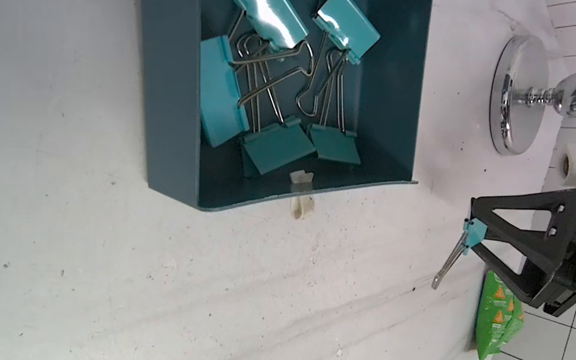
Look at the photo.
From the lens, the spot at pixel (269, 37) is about 269 mm away.
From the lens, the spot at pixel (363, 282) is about 393 mm away.
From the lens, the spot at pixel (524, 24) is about 581 mm away.
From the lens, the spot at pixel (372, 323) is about 413 mm away.
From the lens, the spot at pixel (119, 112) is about 222 mm away.
